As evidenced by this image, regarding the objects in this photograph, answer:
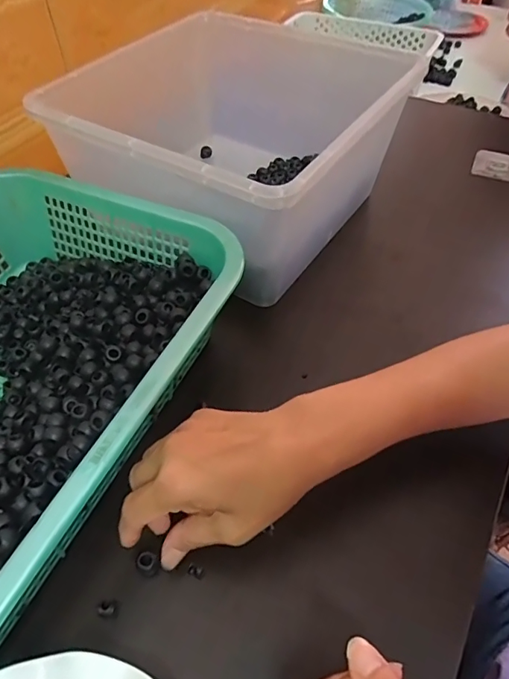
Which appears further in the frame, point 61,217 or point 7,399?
point 61,217

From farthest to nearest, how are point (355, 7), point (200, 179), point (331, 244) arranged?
1. point (355, 7)
2. point (331, 244)
3. point (200, 179)

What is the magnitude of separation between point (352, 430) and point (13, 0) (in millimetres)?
544

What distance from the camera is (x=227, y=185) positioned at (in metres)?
0.353

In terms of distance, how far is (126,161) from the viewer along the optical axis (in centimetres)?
39.9

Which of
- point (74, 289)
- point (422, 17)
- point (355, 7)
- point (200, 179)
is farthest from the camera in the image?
point (355, 7)

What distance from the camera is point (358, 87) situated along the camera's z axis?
0.553 m

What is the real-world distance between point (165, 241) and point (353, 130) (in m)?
0.187

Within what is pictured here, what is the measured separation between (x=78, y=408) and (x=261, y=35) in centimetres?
48.3

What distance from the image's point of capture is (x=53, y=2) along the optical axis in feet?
1.672

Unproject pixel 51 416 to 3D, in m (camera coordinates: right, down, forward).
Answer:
(-0.150, 0.057, 0.335)

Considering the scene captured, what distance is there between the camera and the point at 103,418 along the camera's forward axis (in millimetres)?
323

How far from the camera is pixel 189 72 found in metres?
0.598

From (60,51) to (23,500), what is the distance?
1.693 feet

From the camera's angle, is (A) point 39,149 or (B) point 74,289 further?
(A) point 39,149

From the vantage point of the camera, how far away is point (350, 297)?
48.9 centimetres

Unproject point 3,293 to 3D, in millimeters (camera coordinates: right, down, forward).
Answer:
(-255, -47, 460)

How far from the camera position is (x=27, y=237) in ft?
1.565

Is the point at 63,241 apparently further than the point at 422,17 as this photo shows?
No

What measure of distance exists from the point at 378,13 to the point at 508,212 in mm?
806

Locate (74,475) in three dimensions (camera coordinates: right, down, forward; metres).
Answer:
(-0.100, 0.076, 0.252)

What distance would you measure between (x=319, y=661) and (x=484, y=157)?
2.017 ft

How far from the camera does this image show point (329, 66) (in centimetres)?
54.7
